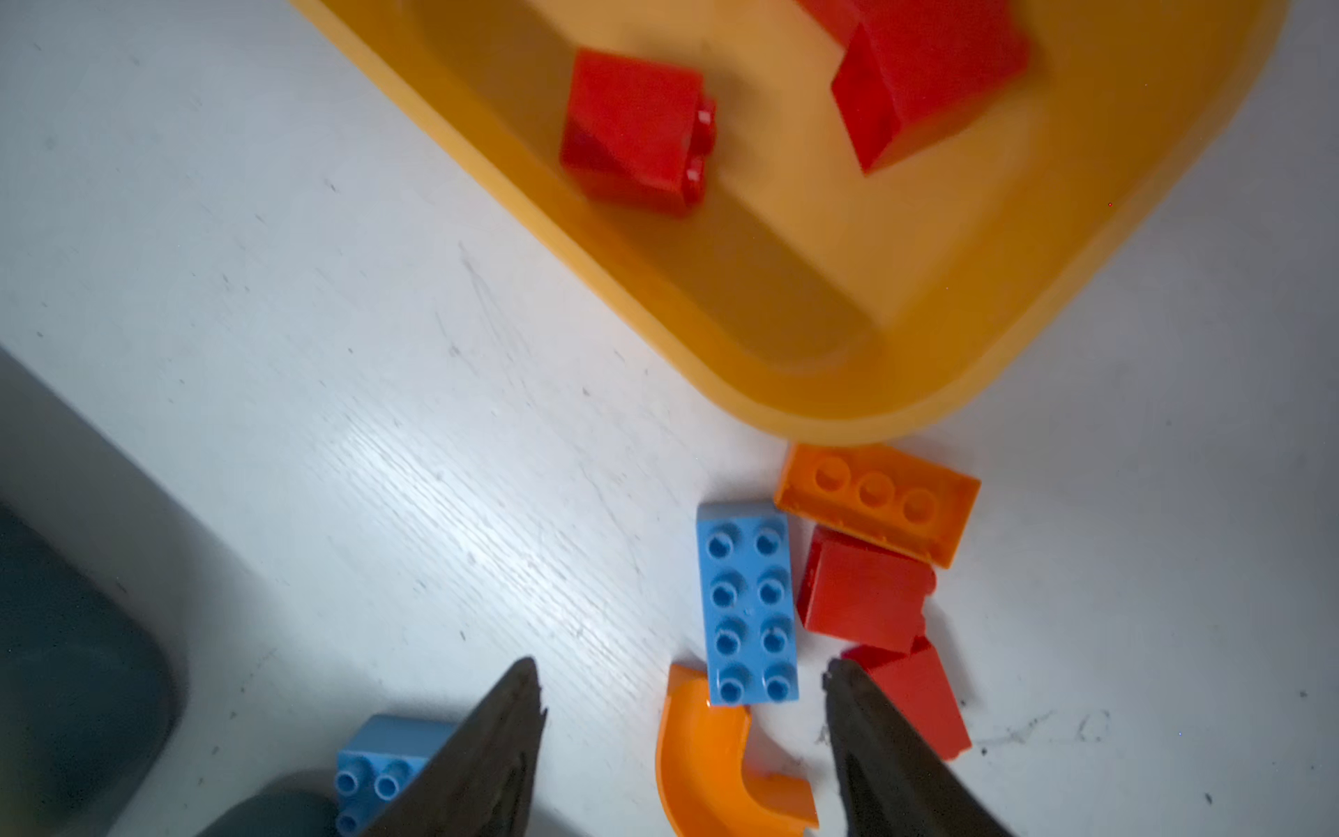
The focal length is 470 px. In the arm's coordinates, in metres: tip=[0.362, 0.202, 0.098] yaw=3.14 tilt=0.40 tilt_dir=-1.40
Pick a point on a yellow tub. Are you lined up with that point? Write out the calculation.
Yellow tub: pixel (844, 298)
Where the gripper would land: (688, 535)
Gap right in the image ≈ 0.057 m
Gap up in the image ≈ 0.083 m
Image right, in the arm's axes = (cos(yaw), sin(yaw)) = (cos(3.14), sin(3.14)) = (-1.000, 0.002)
Image up, in the arm's axes = (-sin(yaw), cos(yaw)) = (-0.002, -1.000)
Move = gap right · image right + gap up · image up = 0.057 · (-1.000, 0.002) + 0.083 · (-0.002, -1.000) = (-0.057, -0.083) m
Target = tip + move = (0.362, 0.202) + (-0.057, -0.083) = (0.305, 0.119) m
Distance to move = √((-0.057)² + (-0.083)²) = 0.101 m
Lined up (within 0.02 m)? 0.101 ≥ 0.02, so no
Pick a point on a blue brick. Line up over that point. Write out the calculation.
Blue brick: pixel (741, 530)
Where the gripper would land: (688, 535)
Gap right in the image ≈ 0.020 m
Gap up in the image ≈ 0.008 m
Image right, in the arm's axes = (cos(yaw), sin(yaw)) = (cos(3.14), sin(3.14)) = (-1.000, 0.002)
Image up, in the arm's axes = (-sin(yaw), cos(yaw)) = (-0.002, -1.000)
Move = gap right · image right + gap up · image up = 0.020 · (-1.000, 0.002) + 0.008 · (-0.002, -1.000) = (-0.020, -0.008) m
Target = tip + move = (0.362, 0.202) + (-0.020, -0.008) = (0.342, 0.194) m
Distance to move = √((-0.020)² + (-0.008)²) = 0.022 m
Lined up before the move (within 0.02 m)? 0.022 ≥ 0.02, so no
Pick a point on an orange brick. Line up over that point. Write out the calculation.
Orange brick: pixel (890, 498)
Where the gripper would land: (688, 535)
Gap right in the image ≈ 0.072 m
Gap up in the image ≈ 0.017 m
Image right, in the arm's axes = (cos(yaw), sin(yaw)) = (cos(3.14), sin(3.14)) = (-1.000, 0.002)
Image up, in the arm's axes = (-sin(yaw), cos(yaw)) = (-0.002, -1.000)
Move = gap right · image right + gap up · image up = 0.072 · (-1.000, 0.002) + 0.017 · (-0.002, -1.000) = (-0.072, -0.017) m
Target = tip + move = (0.362, 0.202) + (-0.072, -0.017) = (0.290, 0.185) m
Distance to move = √((-0.072)² + (-0.017)²) = 0.074 m
Lined up before the move (within 0.02 m)? 0.074 ≥ 0.02, so no
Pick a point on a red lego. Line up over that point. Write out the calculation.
Red lego: pixel (639, 134)
Where the gripper would land: (688, 535)
Gap right in the image ≈ -0.012 m
Gap up in the image ≈ 0.124 m
Image right, in the arm's axes = (cos(yaw), sin(yaw)) = (cos(3.14), sin(3.14)) = (-1.000, 0.002)
Image up, in the arm's axes = (-sin(yaw), cos(yaw)) = (-0.002, -1.000)
Move = gap right · image right + gap up · image up = -0.012 · (-1.000, 0.002) + 0.124 · (-0.002, -1.000) = (0.012, -0.124) m
Target = tip + move = (0.362, 0.202) + (0.012, -0.124) = (0.374, 0.078) m
Distance to move = √(0.012² + (-0.124)²) = 0.125 m
Lined up before the move (within 0.02 m)? 0.125 ≥ 0.02, so no
